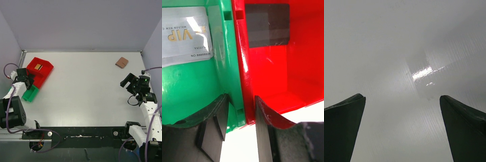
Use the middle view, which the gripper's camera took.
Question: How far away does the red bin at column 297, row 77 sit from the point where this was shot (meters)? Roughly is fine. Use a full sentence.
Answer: From where the picture was taken, the red bin at column 297, row 77 is about 0.21 meters away.

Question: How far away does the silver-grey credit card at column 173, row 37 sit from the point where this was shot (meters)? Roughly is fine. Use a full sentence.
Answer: From where the picture was taken, the silver-grey credit card at column 173, row 37 is about 0.16 meters away.

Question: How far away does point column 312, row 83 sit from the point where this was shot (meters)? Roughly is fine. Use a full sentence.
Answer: From where the picture was taken, point column 312, row 83 is about 0.19 meters away.

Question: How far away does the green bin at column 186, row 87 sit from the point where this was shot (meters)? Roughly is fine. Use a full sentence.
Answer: From where the picture was taken, the green bin at column 186, row 87 is about 0.18 meters away.

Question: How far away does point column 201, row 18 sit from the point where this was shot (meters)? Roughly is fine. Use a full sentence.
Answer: From where the picture was taken, point column 201, row 18 is about 0.16 meters away.

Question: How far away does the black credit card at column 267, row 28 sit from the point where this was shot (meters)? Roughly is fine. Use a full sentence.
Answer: From where the picture was taken, the black credit card at column 267, row 28 is about 0.19 meters away.

